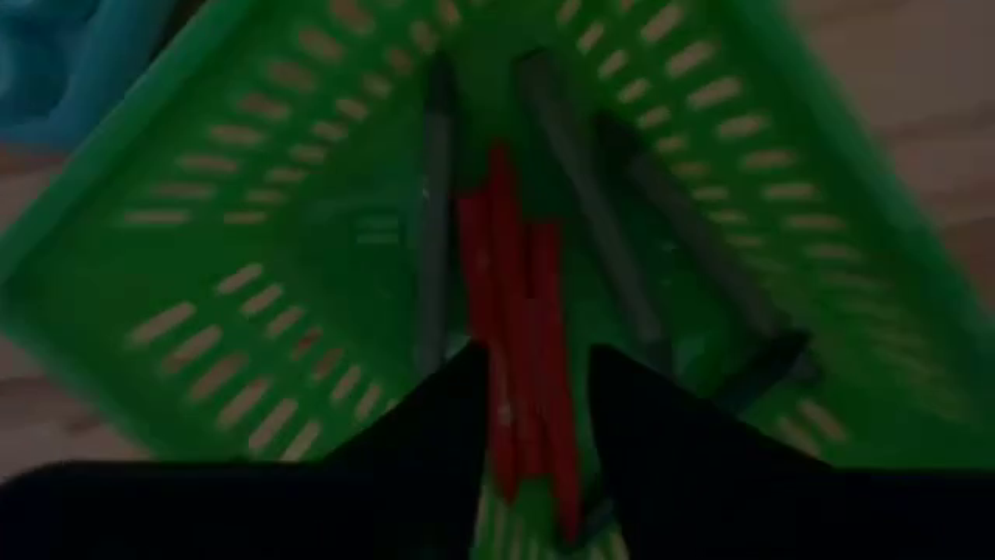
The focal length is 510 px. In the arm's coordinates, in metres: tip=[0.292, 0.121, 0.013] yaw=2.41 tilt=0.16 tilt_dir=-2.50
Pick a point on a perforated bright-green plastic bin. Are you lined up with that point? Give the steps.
Perforated bright-green plastic bin: pixel (209, 255)
Where the gripper would land: (538, 345)
Gap right in the picture ≈ -0.073 m
Gap up in the picture ≈ 0.026 m
Picture right, in the arm's axes = (cos(yaw), sin(yaw)) = (cos(2.41), sin(2.41)) = (-0.744, 0.668)
Picture up, in the arm's axes = (-sin(yaw), cos(yaw)) = (-0.668, -0.744)
Move = gap right × picture right + gap up × picture up = -0.073 × (-0.744, 0.668) + 0.026 × (-0.668, -0.744) = (0.037, -0.068) m
Goal = tip + move = (0.292, 0.121) + (0.037, -0.068) = (0.329, 0.053) m
Length of the move = √(0.037² + (-0.068)²) = 0.077 m
Lined up (within 0.02 m)? 0.077 ≥ 0.02, so no
